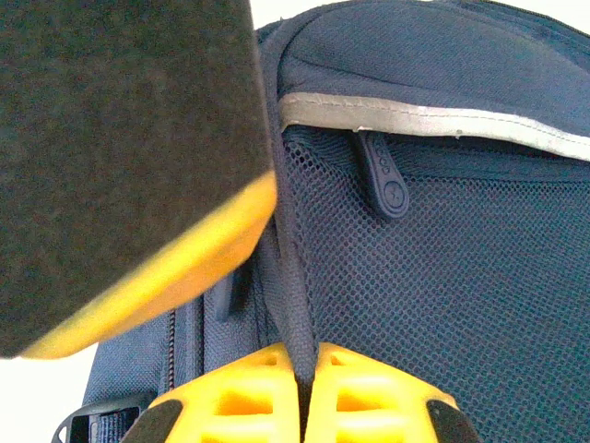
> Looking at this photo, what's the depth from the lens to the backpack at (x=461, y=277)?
about 13.3 cm
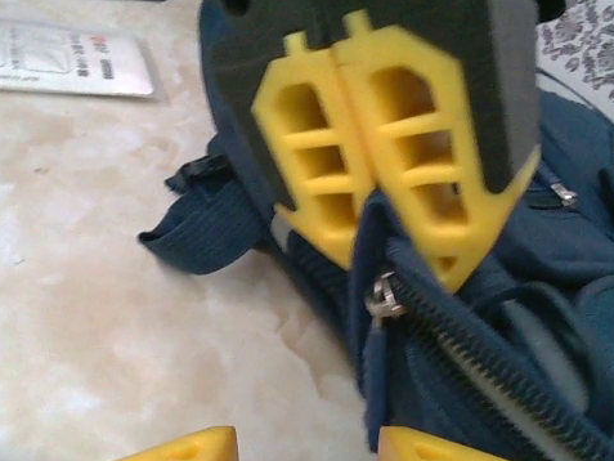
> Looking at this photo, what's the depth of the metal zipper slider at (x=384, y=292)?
about 10.3 cm
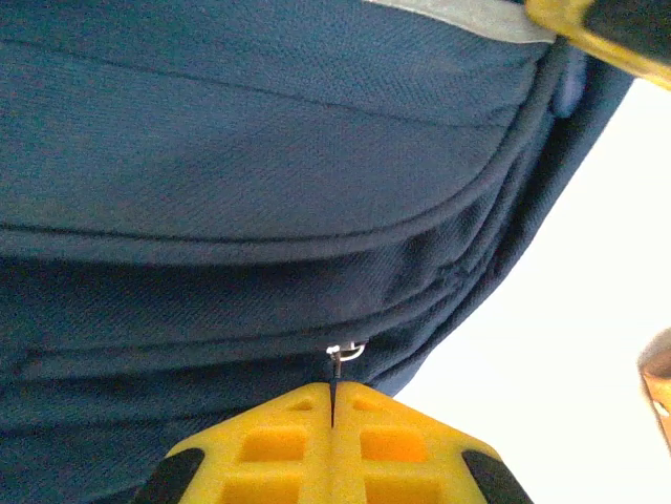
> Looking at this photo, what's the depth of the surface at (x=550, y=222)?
about 16.1 cm
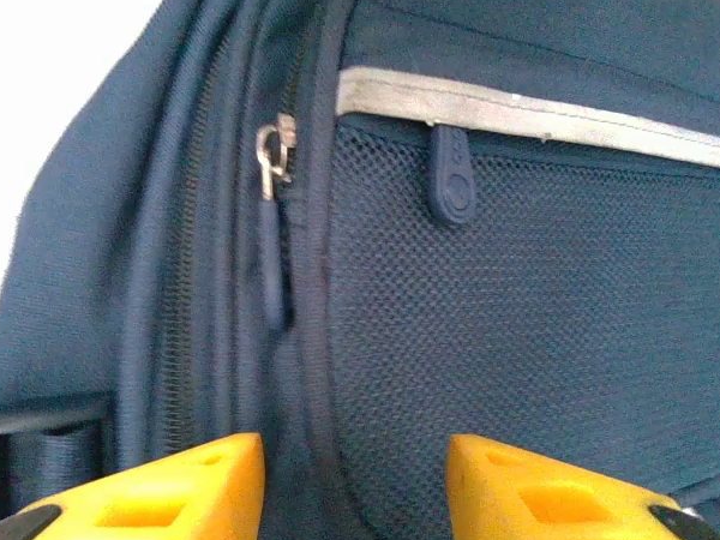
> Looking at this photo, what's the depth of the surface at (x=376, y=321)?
about 10.4 cm
